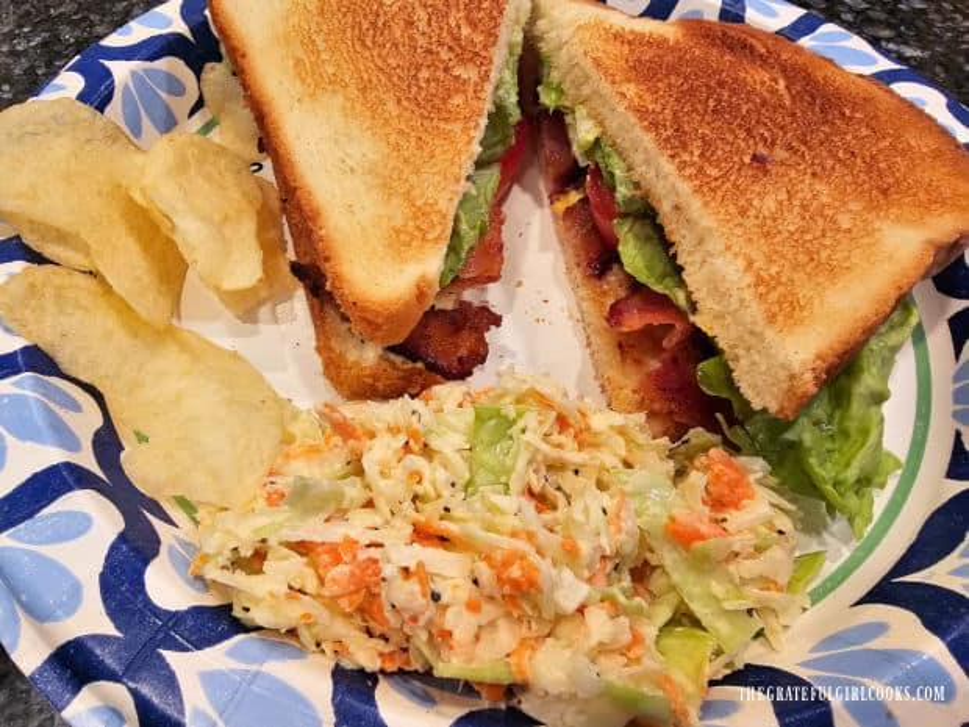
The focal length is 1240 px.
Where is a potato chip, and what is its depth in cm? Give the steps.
Position in the image: (205, 208)
Edges: (164, 136), (250, 286)
Apparent size = sqrt((250 - 164)^2 + (286 - 136)^2) = 173 px
Physical size ≈ 4.7 cm
Distance = focal length * physical size / apparent size = 1240 * 4.7 / 173 = 33.7 cm
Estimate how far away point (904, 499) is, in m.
0.336
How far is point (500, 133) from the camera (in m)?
0.383
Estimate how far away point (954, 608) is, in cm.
30.1
